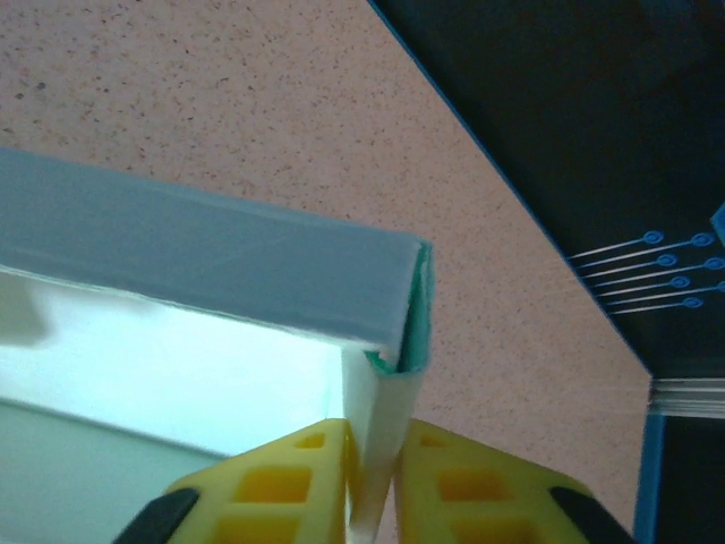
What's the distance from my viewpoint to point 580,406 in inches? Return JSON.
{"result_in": 19.1}
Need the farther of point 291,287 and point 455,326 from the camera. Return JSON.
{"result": "point 455,326"}
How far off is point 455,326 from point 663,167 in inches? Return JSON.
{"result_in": 10.0}
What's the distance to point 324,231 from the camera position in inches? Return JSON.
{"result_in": 3.0}
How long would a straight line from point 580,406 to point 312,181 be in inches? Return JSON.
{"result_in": 15.1}
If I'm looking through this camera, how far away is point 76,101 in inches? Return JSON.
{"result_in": 9.2}
